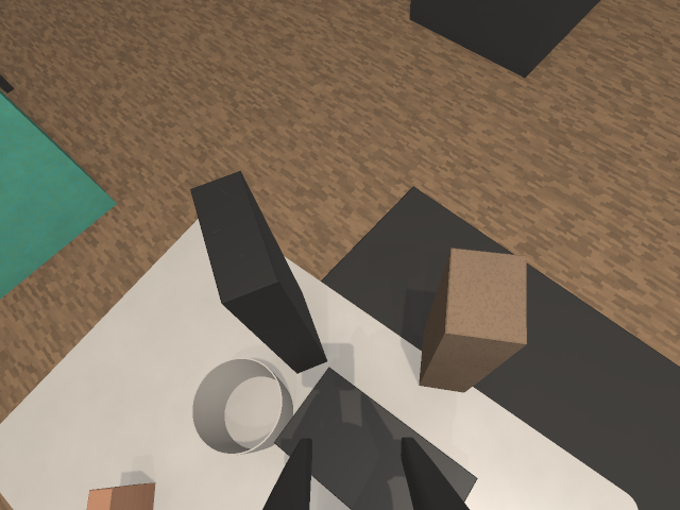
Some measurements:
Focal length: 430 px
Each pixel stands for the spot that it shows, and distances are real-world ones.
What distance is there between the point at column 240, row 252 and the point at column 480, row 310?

144 mm

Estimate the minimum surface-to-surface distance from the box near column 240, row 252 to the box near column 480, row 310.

96 mm

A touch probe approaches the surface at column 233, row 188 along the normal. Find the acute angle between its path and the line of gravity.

0°

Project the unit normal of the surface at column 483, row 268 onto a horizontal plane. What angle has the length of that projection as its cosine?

90°

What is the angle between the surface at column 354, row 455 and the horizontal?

0°

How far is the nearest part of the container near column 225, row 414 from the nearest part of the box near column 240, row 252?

13 mm

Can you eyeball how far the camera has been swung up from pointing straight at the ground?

25°

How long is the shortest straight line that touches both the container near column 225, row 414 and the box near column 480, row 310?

125 mm

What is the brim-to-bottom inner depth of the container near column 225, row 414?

71 mm

